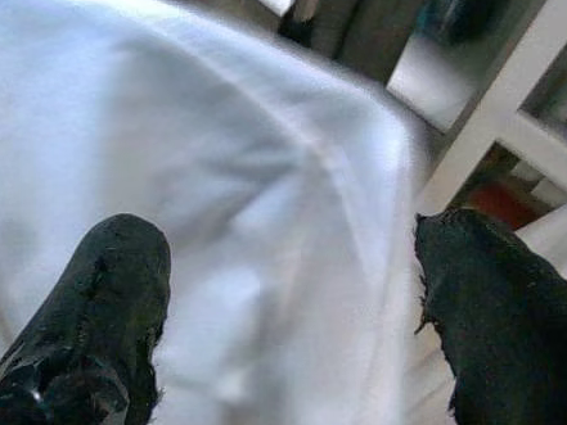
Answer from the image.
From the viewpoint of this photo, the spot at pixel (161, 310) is 8 cm away.
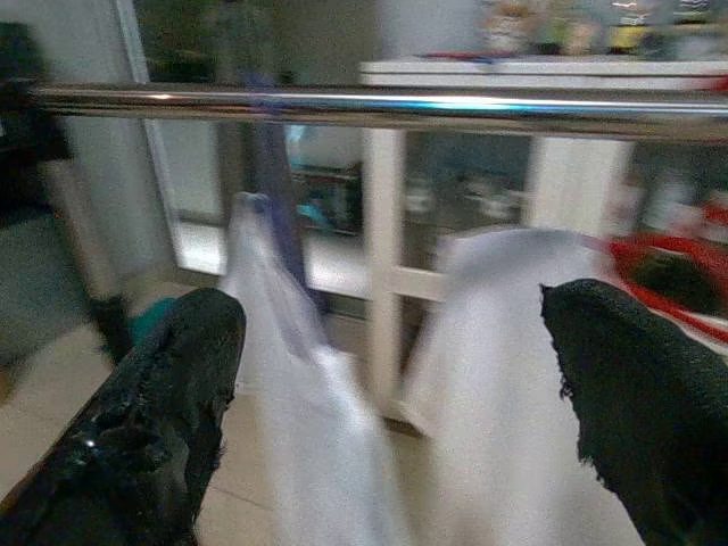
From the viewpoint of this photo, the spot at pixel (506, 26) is 92 cm away.
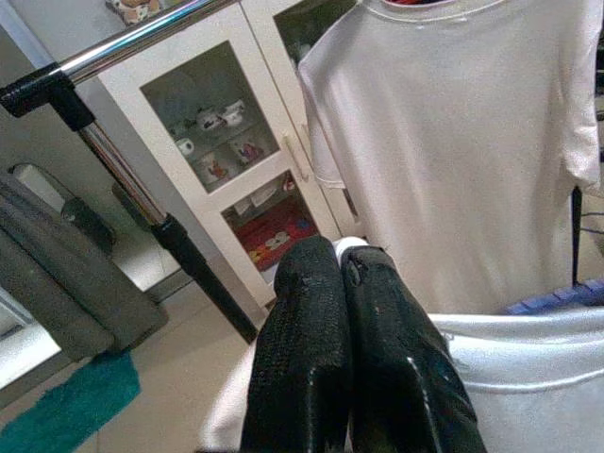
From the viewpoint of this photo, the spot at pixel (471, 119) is 54 cm away.
